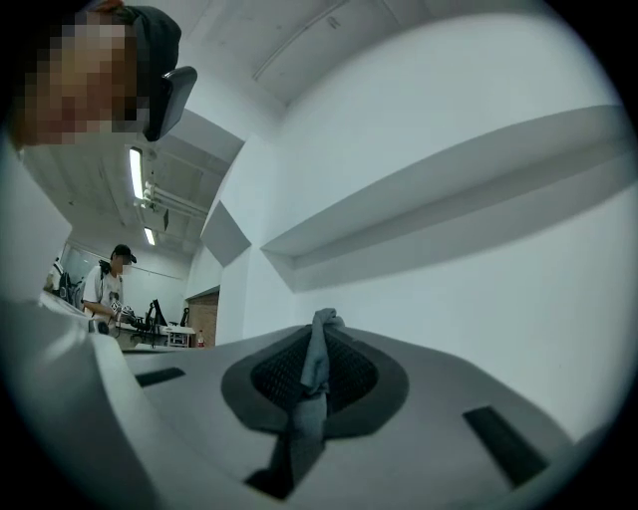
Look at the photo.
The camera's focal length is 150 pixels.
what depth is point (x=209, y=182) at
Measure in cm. 198.4 cm
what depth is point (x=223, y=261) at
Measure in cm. 68.8 cm
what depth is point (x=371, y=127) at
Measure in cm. 30.5 cm
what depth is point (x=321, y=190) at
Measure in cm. 36.4 cm
